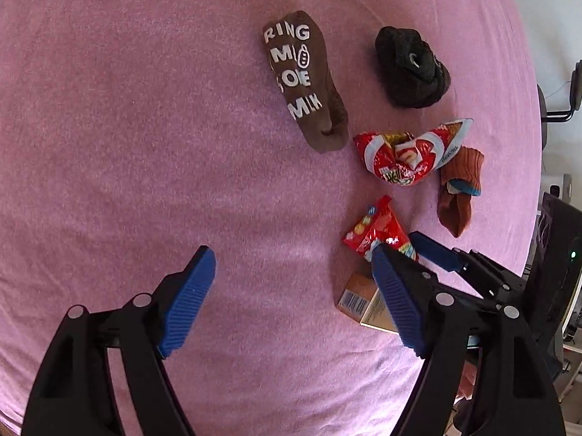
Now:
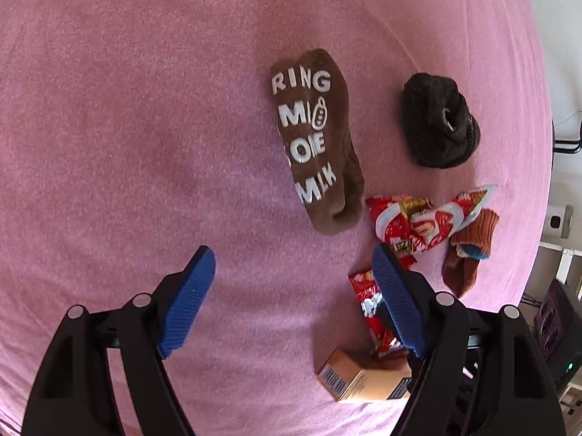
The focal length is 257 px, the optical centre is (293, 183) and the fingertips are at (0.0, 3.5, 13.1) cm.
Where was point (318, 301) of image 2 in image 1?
[320, 231]
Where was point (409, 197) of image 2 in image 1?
[391, 131]
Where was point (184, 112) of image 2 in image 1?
[195, 65]
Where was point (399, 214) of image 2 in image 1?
[383, 145]
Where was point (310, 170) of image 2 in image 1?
[298, 93]
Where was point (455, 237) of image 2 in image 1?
[443, 174]
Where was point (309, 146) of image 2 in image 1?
[296, 75]
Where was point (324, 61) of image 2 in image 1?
[303, 18]
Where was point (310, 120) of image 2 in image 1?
[295, 59]
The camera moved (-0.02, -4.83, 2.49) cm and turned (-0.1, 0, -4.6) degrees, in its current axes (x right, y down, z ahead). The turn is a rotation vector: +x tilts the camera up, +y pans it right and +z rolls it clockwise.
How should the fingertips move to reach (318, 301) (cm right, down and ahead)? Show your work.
Match in image 1: (320, 231)
Lens distortion: too large to triangulate
Estimated depth ≈ 17.2 cm
Right of the camera ≈ 1.8 cm
Down from the camera ≈ 8.7 cm
From the fingertips = (right, down, depth) - fingertips = (1.8, 8.7, 17.2) - (0.0, 3.5, 13.1) = (1.8, 5.2, 4.1) cm
Between the fingers? no
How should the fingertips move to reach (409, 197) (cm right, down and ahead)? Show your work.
Match in image 1: (391, 131)
Lens distortion: small
With the camera's turn undone = (391, 131) rotated by (0.1, 0, 4.6) degrees = (395, 139)
Shift in y = 139 - 197 = -58 px
Pixels from centre = 139 - 183 = -44 px
Depth = (focal length × move down - pixels from centre × move ahead) / shift = (257 × (-4.83) - (-44) × 2.49) / (-58) = (-1241.31 - (-109.56)) / (-58) = -1131.75 / (-58) = 19.5 cm
Right of the camera ≈ 9.5 cm
Down from the camera ≈ 1.2 cm
From the fingertips = (right, down, depth) - fingertips = (9.5, 1.2, 19.5) - (0.0, 3.5, 13.1) = (9.5, -2.3, 6.4) cm
Between the fingers? no
